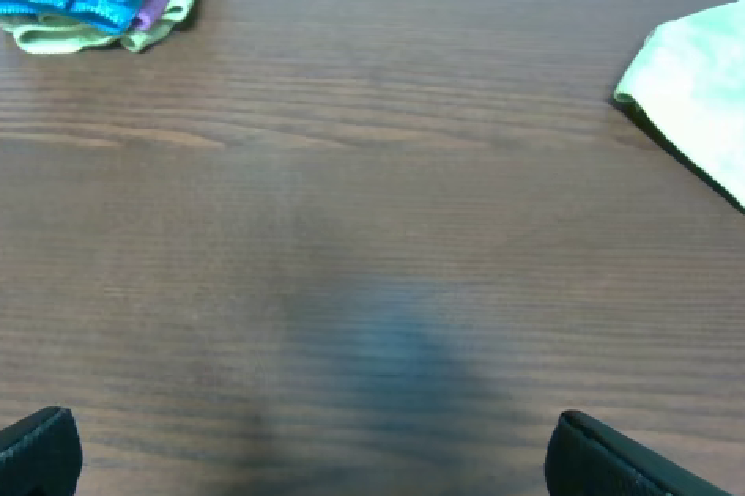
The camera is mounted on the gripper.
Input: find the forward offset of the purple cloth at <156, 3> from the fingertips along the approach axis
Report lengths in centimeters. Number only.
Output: 32.2
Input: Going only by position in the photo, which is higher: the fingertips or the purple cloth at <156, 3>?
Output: the purple cloth at <156, 3>
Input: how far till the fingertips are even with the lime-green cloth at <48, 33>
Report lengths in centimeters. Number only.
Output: 30.4
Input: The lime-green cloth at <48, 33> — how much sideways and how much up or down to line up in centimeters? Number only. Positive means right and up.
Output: -17.7, 5.6
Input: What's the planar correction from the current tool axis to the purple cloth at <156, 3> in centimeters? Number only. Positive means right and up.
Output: -10.5, 7.4
